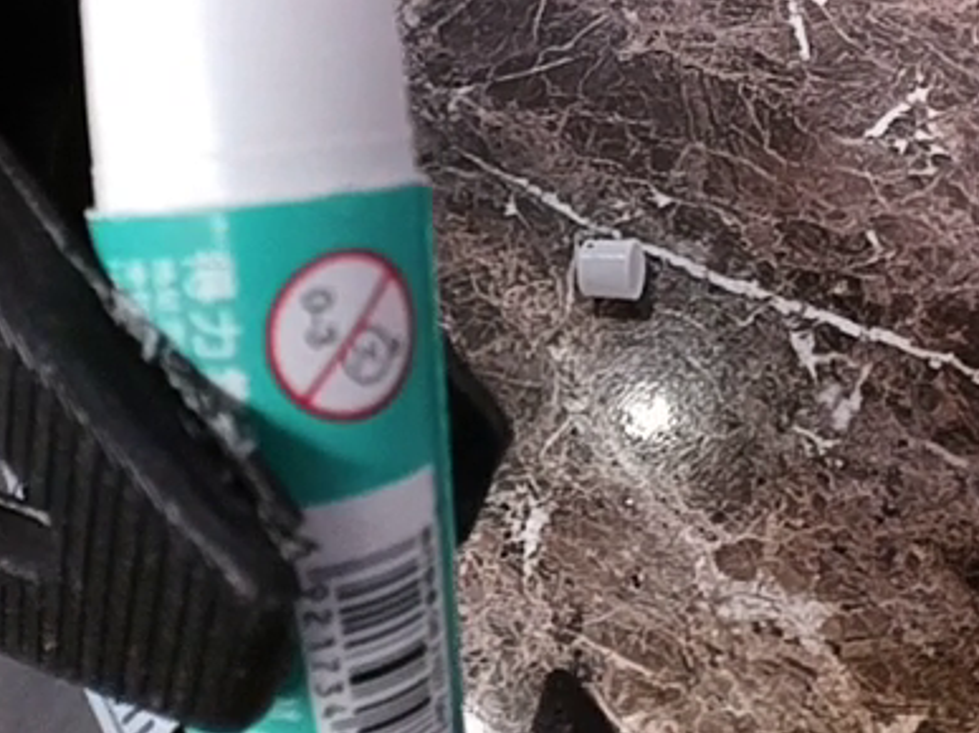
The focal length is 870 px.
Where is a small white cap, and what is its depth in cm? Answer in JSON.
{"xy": [246, 66], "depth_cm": 4.9}
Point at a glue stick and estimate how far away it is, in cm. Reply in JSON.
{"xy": [264, 223], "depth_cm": 4.9}
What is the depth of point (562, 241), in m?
0.376
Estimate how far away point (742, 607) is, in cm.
26.2
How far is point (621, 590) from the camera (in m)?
0.286
